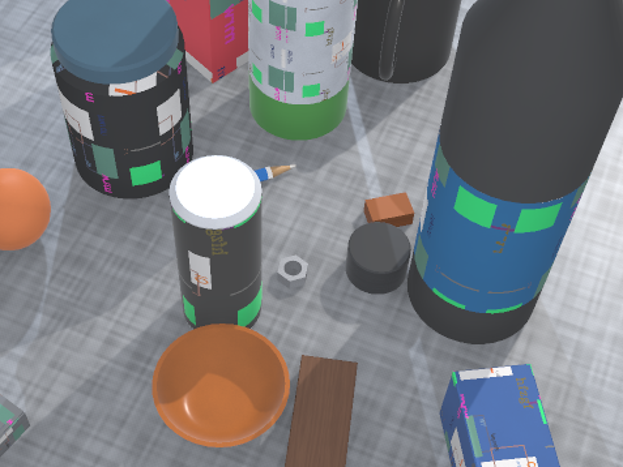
Weighing the block located at (389, 210) against the box located at (503, 459) for camera distance, the nearer is the box.
Between the point at (542, 76) and the can located at (218, 240), the object deeper in the scene is the can located at (218, 240).
The point at (615, 312) lies at roughly 709 millimetres from the camera.
The depth of the point at (516, 388) is 607 millimetres.
Checking the point at (182, 238) against the point at (290, 257), the one with less depth is the point at (182, 238).
The segment joining the point at (615, 312) and the can located at (218, 240) has a length of 291 millimetres.
